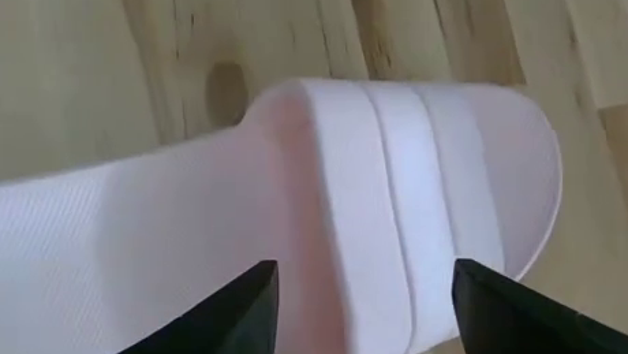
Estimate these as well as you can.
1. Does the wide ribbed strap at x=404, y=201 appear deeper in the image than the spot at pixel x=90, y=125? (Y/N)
N.
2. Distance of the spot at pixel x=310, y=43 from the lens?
202 mm.
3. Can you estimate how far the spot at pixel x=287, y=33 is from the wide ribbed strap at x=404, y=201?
101 mm.
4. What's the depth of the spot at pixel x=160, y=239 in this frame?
166 mm.
